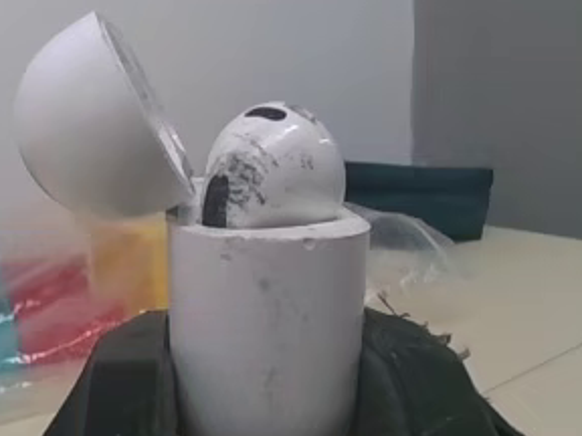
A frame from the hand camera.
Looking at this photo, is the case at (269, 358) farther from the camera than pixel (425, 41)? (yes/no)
no
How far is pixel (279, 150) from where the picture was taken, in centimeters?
8 cm
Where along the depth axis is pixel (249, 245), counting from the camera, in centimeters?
7 cm
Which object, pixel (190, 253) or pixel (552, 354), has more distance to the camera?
pixel (552, 354)
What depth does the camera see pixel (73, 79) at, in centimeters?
7 cm
